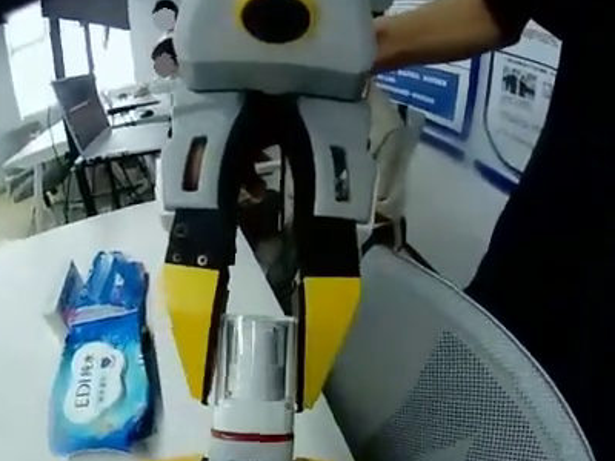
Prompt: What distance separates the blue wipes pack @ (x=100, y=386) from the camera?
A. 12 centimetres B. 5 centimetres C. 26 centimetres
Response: C

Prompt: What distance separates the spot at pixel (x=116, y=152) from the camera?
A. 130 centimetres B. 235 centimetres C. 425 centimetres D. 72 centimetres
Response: D

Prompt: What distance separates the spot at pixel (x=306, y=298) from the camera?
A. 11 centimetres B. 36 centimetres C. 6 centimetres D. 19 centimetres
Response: A

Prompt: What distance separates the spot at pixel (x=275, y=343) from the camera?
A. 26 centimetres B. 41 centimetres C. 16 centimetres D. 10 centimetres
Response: D

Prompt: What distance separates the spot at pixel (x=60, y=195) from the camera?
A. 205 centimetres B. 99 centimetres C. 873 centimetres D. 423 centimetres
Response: A

